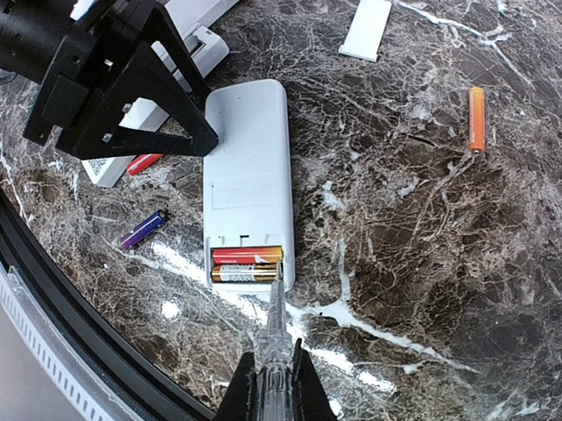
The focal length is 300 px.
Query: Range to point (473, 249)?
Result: around 149 mm
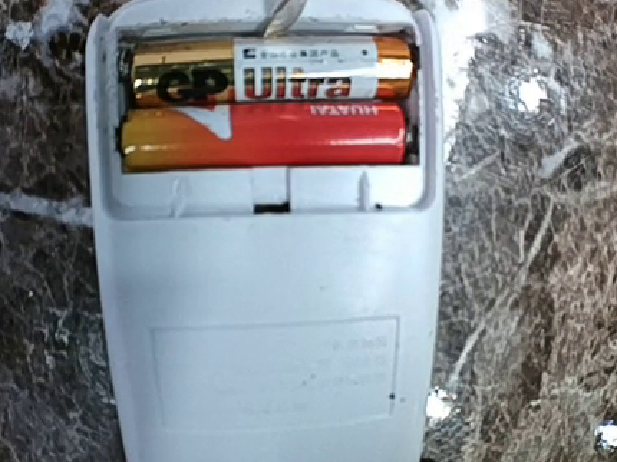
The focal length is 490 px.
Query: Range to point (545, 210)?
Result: around 92 mm
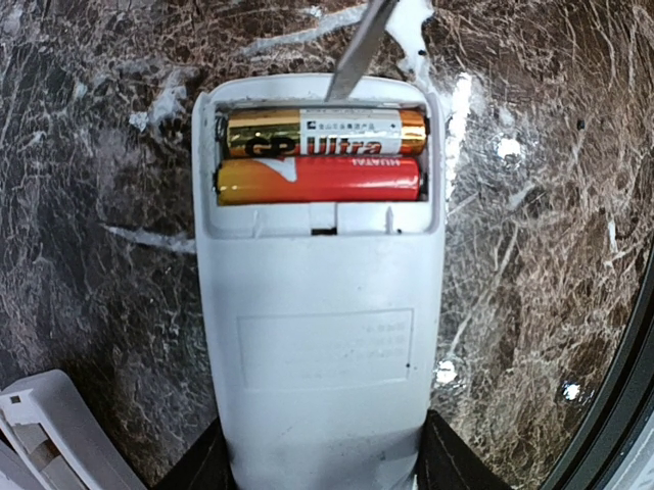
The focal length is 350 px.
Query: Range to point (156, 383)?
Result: around 95 mm
